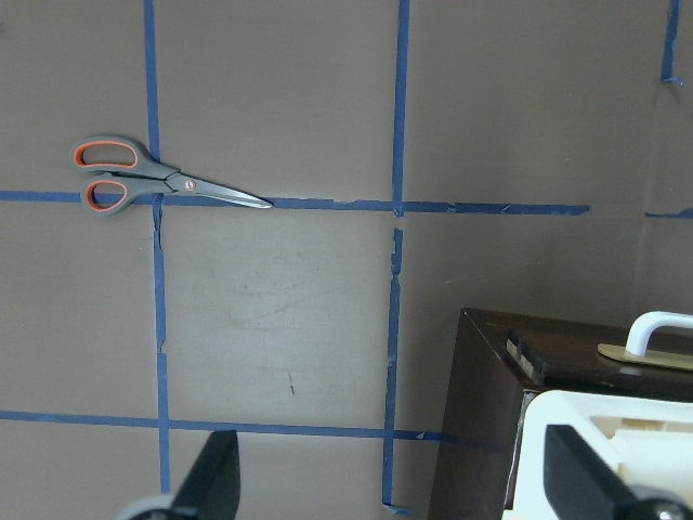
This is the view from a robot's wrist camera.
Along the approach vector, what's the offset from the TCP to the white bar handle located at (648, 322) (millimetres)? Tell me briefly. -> Roughly 176 mm.
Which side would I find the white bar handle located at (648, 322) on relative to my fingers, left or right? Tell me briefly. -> From what I can see, right.
